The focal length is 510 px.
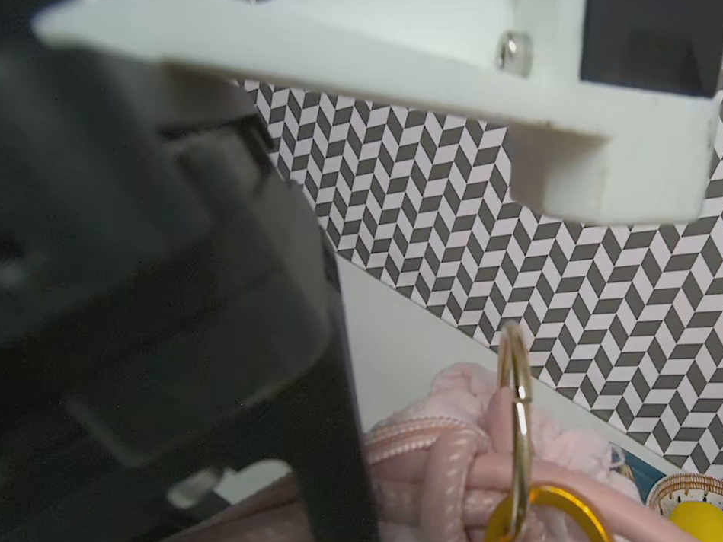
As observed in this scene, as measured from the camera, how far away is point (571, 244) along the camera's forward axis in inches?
19.49

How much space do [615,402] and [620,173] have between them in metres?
0.507

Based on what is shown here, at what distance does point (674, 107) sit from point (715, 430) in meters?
0.508

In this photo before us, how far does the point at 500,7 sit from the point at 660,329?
478 millimetres

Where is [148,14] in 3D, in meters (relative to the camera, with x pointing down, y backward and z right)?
(-0.022, -0.056, -0.018)

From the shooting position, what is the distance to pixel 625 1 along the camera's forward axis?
2.52 inches

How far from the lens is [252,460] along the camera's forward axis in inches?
2.98

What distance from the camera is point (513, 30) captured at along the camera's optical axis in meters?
0.071

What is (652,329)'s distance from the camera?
1.499 ft

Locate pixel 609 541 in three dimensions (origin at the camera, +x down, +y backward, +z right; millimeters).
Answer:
(44, -78, 42)

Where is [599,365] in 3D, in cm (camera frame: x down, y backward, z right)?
(9.3, -49.7, 25.2)

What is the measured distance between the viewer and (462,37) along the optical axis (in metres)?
0.073

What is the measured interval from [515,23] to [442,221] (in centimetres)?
51.6

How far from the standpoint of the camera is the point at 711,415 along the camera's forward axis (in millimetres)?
433

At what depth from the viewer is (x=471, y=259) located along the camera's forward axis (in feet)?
1.865

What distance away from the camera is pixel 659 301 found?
449 millimetres

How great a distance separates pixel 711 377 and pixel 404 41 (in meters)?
0.503
